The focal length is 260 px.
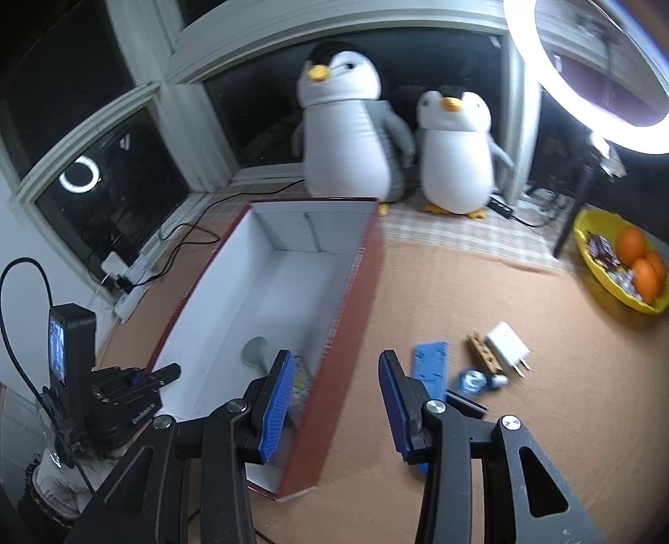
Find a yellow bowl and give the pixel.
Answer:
(593, 267)

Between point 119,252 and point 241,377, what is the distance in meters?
0.404

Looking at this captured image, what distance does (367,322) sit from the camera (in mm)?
307

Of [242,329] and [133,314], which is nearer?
[242,329]

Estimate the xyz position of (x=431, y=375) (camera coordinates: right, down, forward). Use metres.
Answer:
(0.097, 0.087, 0.240)

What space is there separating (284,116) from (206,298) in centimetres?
43.1

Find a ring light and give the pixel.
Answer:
[585,113]

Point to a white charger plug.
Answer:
[506, 345]

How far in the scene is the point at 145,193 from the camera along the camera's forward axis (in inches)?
19.04

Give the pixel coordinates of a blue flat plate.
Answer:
[430, 368]

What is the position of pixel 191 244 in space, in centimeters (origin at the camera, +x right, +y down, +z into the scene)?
(-31.9, -10.3, 50.1)

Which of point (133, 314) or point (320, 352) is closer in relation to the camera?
point (320, 352)

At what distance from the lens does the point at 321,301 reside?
0.337 meters

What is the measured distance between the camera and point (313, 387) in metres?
0.171

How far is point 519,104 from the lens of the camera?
23.9 centimetres

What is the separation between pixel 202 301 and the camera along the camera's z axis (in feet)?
0.936

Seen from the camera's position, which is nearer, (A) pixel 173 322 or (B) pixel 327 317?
(A) pixel 173 322

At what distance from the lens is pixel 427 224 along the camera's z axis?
38.7 centimetres

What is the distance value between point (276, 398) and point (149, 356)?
1.307 ft

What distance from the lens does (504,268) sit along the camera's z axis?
1.010 feet

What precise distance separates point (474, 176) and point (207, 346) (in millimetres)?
442
